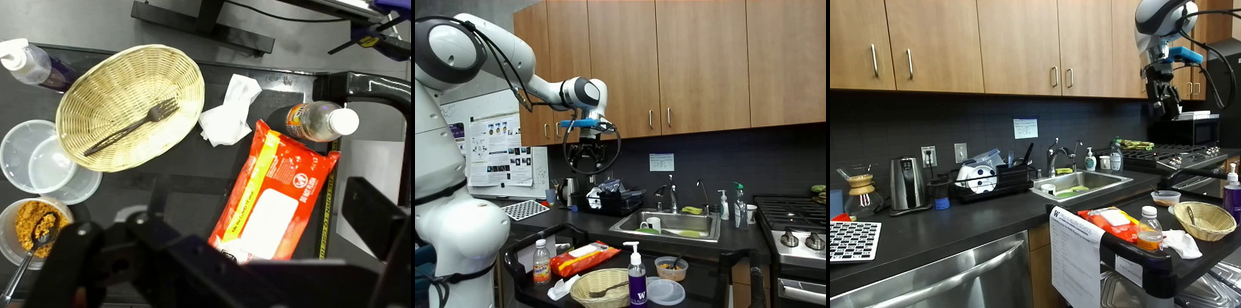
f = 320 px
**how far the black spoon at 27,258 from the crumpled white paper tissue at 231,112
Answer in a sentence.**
They're about 15.7 inches apart.

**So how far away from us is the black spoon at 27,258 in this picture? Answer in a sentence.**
The camera is 19.3 inches from the black spoon at 27,258.

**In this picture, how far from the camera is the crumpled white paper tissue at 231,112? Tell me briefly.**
Around 20.7 inches.

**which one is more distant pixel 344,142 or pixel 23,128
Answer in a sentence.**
Pixel 344,142 is farther.

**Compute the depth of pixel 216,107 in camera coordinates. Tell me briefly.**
Depth: 21.3 inches.

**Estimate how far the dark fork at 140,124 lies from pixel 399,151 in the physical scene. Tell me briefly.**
About 17.3 inches apart.

